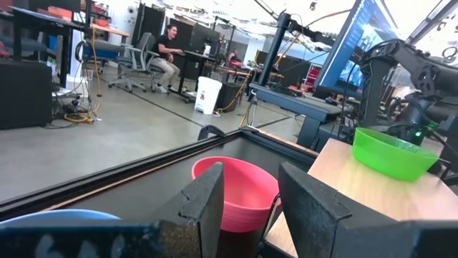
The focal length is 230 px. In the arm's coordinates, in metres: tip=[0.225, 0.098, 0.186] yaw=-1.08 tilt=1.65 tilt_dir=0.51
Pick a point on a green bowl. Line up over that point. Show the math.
Green bowl: at (391, 156)
Where the gripper would land: below the picture
Offset right in the picture ≈ 0.245 m
Offset up in the picture ≈ 0.225 m
Picture right, in the arm's axes = (cos(yaw), sin(yaw)) = (cos(-1.08), sin(-1.08)) = (0.471, -0.882)
Picture up, in the arm's axes = (-sin(yaw), cos(yaw)) = (0.882, 0.471)
Move = offset right × picture right + offset up × picture up = 0.245 × (0.471, -0.882) + 0.225 × (0.882, 0.471) = (0.314, -0.110) m
Target = tip + move = (0.225, 0.098) + (0.314, -0.110) = (0.539, -0.012) m
Length of the move = √(0.314² + (-0.110)²) = 0.333 m
Already lined up (within 0.02 m)? 0.333 ≥ 0.02, so no
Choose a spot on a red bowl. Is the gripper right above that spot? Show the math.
Red bowl: at (250, 183)
Where the gripper would land: below the picture
Offset right in the picture ≈ 0.067 m
Offset up in the picture ≈ 0.286 m
Picture right, in the arm's axes = (cos(yaw), sin(yaw)) = (cos(-1.08), sin(-1.08)) = (0.471, -0.882)
Picture up, in the arm's axes = (-sin(yaw), cos(yaw)) = (0.882, 0.471)
Move = offset right × picture right + offset up × picture up = 0.067 × (0.471, -0.882) + 0.286 × (0.882, 0.471) = (0.284, 0.076) m
Target = tip + move = (0.225, 0.098) + (0.284, 0.076) = (0.509, 0.174) m
Length of the move = √(0.284² + 0.076²) = 0.294 m
Lined up (within 0.02 m)? 0.294 ≥ 0.02, so no
